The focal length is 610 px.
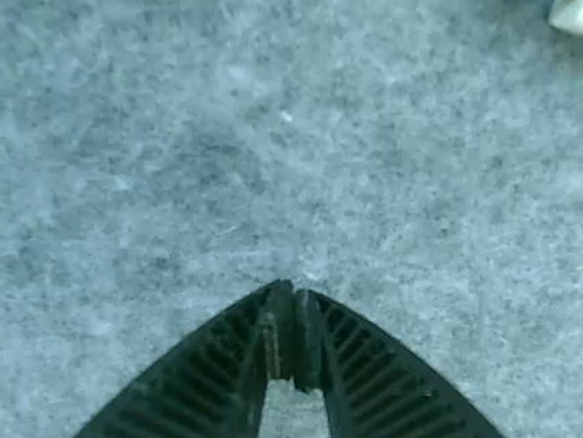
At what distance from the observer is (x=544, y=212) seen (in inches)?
4.69

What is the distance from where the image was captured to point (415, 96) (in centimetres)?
11.4

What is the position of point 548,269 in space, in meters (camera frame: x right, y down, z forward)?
(0.053, 0.010, 0.123)

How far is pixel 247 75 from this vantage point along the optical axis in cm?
11.6

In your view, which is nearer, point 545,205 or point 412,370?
point 412,370

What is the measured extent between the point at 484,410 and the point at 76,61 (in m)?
0.111

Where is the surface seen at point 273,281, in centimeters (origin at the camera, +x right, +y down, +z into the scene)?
(-0.4, 1.3, 12.8)

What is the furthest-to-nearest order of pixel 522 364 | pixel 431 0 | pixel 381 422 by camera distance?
pixel 522 364 → pixel 431 0 → pixel 381 422

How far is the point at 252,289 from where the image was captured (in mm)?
130

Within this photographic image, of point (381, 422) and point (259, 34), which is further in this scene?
point (259, 34)

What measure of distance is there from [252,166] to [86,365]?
0.059 meters

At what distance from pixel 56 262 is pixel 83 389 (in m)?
0.030

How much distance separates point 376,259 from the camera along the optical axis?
12.5 cm

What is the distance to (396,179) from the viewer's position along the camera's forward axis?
4.71 inches

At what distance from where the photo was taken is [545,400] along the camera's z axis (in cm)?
13.2

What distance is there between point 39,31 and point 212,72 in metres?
0.032

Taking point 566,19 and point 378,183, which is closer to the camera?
point 566,19

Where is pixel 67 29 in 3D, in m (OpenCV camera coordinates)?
(-0.042, -0.035, 0.116)

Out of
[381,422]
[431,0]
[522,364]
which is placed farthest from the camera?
[522,364]

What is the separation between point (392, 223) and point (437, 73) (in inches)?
1.21

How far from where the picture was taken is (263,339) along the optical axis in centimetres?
10.7

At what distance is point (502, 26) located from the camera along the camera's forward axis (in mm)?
109
